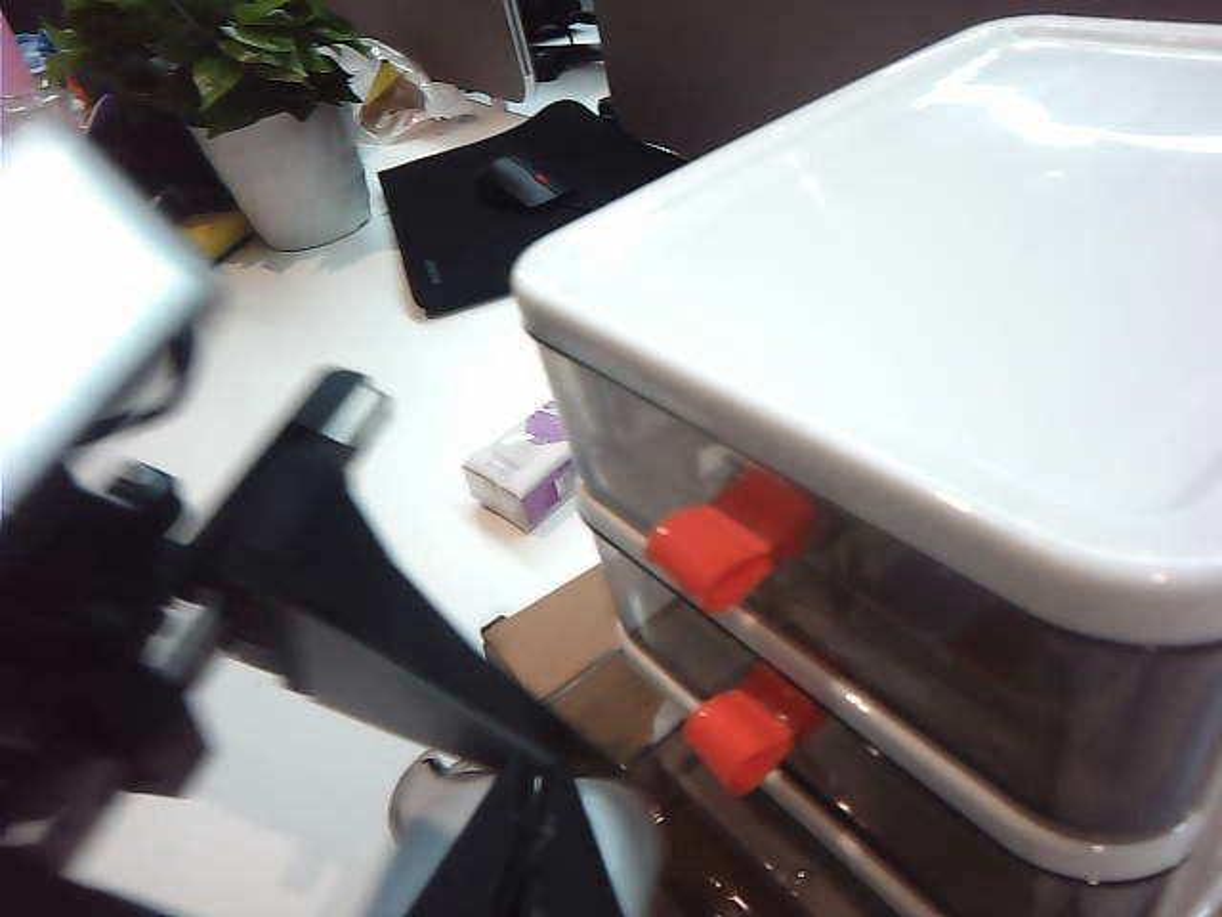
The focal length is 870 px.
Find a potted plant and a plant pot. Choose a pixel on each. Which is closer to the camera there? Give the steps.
Potted plant: pixel (252, 75), depth ≈ 76.0 cm
Plant pot: pixel (294, 176), depth ≈ 85.4 cm
Comparison: 76.0 < 85.4
Closer to the camera: potted plant
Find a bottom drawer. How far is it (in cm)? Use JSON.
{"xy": [951, 860], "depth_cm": 14.7}
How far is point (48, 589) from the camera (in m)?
0.16
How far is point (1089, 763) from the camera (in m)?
0.11
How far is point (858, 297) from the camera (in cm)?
13.7
